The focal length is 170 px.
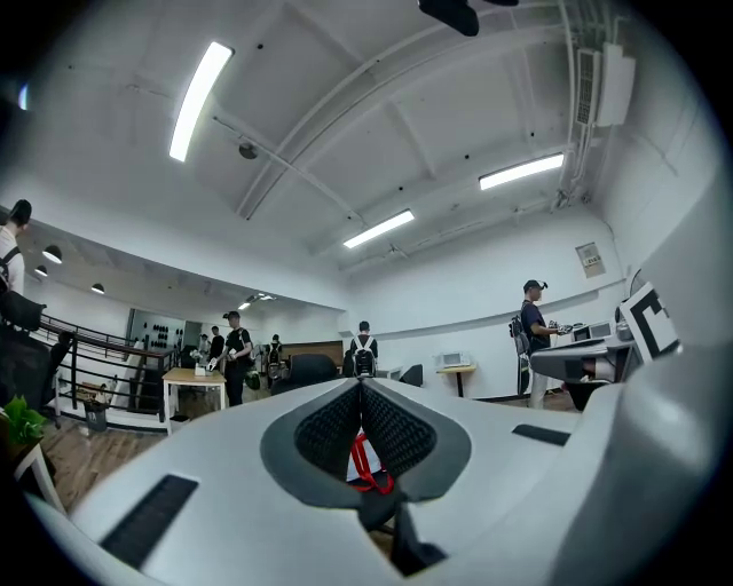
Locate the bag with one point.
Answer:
(364, 465)

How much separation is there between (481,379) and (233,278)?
4.480 m

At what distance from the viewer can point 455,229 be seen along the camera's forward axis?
9.249 feet

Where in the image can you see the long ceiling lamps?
(202, 99)

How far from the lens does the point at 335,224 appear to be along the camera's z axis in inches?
127.00

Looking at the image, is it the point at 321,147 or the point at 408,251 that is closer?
the point at 321,147

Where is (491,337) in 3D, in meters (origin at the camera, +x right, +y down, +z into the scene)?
(2.231, 0.766, 2.576)

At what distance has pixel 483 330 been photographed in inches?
105.47

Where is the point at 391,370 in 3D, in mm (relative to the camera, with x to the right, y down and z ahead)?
(519, 1484, 3142)

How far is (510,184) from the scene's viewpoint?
2070mm

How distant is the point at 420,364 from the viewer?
2978mm

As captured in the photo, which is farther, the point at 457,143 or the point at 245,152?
the point at 457,143

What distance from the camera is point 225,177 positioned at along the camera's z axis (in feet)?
6.282

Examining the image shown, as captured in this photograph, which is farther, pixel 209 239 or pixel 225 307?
pixel 225 307

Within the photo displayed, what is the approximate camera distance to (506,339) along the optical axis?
2.415m

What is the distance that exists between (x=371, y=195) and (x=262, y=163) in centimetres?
171.2

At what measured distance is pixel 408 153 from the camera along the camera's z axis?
191.9cm

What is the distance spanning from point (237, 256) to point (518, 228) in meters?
4.979

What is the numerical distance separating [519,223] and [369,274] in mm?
3456
